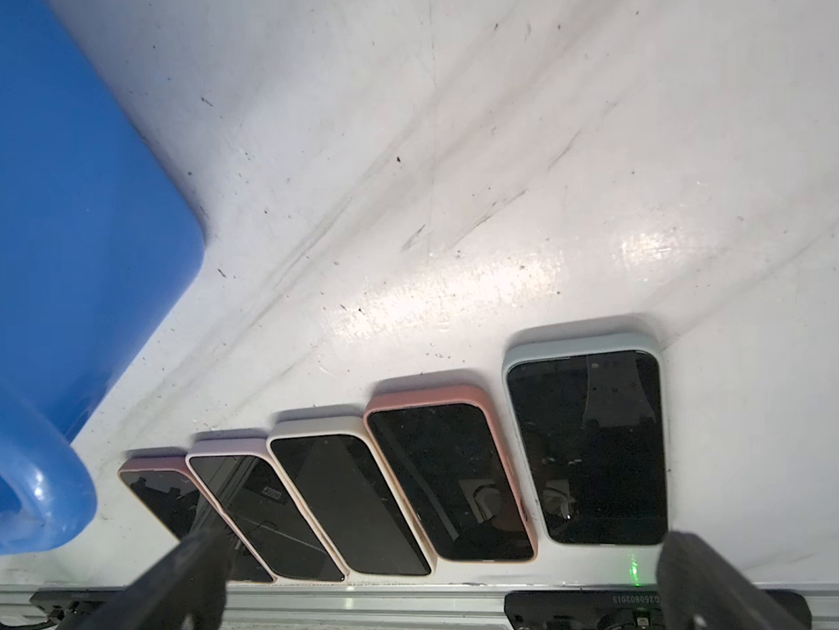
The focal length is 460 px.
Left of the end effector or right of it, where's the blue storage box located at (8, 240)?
left
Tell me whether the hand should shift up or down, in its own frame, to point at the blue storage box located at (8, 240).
You'd move up.
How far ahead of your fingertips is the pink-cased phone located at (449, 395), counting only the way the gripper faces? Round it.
13 centimetres or so.
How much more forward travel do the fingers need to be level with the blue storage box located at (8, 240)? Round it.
Around 6 centimetres forward.
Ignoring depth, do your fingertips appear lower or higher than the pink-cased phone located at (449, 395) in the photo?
The fingertips are lower in the photo.
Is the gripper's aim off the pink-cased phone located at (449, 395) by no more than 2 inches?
no
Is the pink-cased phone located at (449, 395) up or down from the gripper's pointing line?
The gripper should go down.
